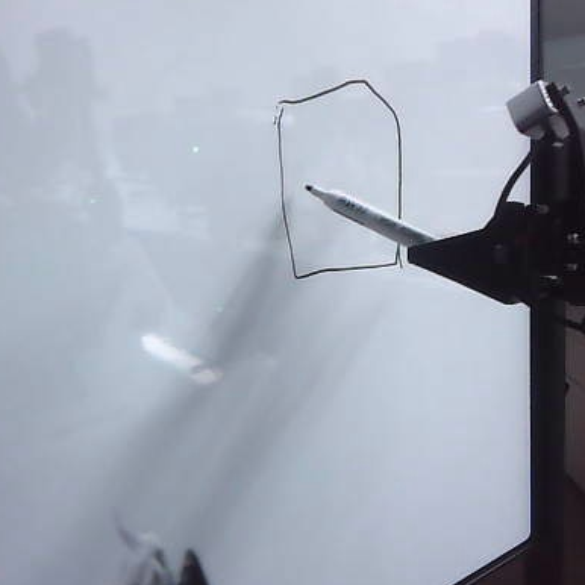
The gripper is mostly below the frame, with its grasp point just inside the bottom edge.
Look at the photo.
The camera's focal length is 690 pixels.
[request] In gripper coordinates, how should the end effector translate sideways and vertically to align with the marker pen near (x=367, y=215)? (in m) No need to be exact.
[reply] It's 0.10 metres to the right and 0.10 metres down in the gripper's frame.
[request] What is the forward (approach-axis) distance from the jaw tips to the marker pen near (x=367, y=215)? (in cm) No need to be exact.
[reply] I'd say 39 centimetres.
